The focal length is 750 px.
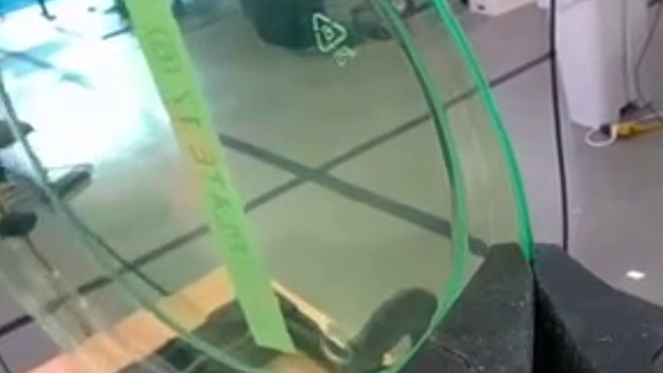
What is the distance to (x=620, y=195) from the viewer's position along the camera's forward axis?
2340mm

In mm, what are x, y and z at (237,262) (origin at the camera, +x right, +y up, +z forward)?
(-19, -16, 164)

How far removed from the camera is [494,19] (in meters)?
4.521

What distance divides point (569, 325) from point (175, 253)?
113 millimetres

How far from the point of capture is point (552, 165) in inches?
105.00

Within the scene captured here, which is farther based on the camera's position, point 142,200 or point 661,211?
point 661,211

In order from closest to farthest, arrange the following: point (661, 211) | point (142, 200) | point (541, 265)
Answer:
point (541, 265) < point (142, 200) < point (661, 211)

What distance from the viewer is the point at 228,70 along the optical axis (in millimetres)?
147

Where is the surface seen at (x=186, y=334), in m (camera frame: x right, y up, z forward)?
(-0.032, -0.033, 0.181)

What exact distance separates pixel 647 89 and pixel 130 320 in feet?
10.136

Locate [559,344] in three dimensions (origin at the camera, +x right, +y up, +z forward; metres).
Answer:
(0.025, -0.017, 0.079)

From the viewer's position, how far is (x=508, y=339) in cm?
7.3

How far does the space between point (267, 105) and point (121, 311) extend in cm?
7.3

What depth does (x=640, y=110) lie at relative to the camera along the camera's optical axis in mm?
2852

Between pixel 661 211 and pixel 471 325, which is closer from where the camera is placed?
pixel 471 325

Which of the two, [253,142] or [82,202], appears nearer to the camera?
[253,142]

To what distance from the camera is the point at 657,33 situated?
3.100 meters

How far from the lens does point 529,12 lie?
444.8 centimetres

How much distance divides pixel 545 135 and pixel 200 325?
113.76 inches

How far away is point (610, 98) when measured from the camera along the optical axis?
2791mm

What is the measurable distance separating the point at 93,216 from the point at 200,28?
60 millimetres

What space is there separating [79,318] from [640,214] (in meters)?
2.258

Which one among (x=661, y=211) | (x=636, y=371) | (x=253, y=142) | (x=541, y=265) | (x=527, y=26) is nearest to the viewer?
(x=636, y=371)
